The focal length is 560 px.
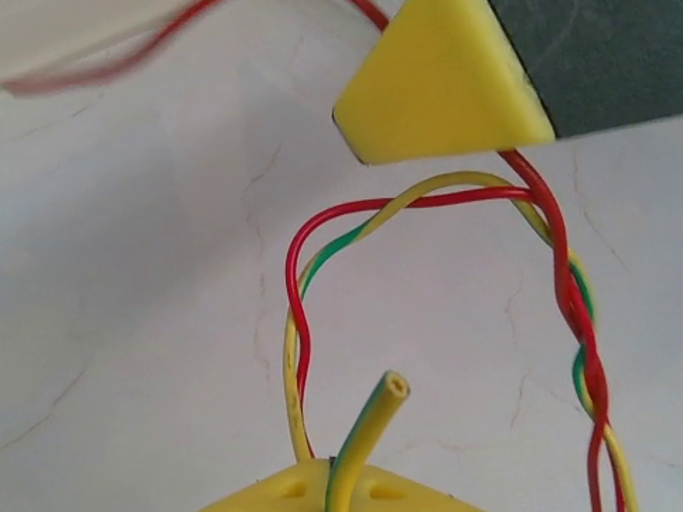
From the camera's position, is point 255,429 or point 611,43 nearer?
point 611,43

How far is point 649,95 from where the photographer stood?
9.1cm

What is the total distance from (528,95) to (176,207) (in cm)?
35.3

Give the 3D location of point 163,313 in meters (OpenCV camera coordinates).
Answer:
(-0.114, 0.037, 0.351)

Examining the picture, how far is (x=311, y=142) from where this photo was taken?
0.466 metres

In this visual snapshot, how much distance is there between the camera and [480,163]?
1.520 feet

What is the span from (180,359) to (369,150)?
10.05 inches

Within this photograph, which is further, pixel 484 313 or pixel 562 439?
pixel 484 313

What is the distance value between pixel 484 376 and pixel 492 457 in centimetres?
5.1

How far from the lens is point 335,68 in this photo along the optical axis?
53.4cm

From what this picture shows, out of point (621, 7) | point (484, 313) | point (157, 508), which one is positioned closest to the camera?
point (621, 7)

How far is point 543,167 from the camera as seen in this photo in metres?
0.466

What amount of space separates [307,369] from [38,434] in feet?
0.501

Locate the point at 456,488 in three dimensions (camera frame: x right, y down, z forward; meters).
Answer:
(0.062, 0.126, 0.295)

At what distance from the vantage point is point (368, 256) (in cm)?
39.3

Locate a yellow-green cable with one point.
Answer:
(361, 436)

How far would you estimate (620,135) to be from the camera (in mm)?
501

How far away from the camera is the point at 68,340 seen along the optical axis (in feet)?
1.096
